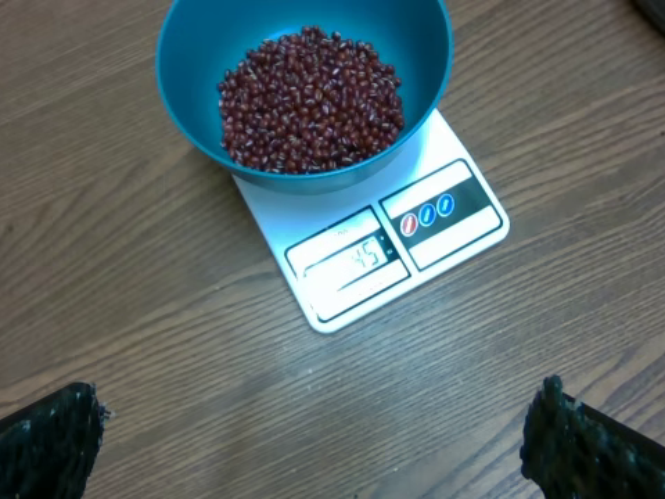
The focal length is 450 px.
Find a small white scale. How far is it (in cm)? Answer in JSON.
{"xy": [363, 240], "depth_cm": 30.4}
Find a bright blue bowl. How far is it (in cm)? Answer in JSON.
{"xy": [212, 28], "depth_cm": 29.2}
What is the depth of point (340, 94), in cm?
29.8
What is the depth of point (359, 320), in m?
0.307
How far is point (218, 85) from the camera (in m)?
0.309
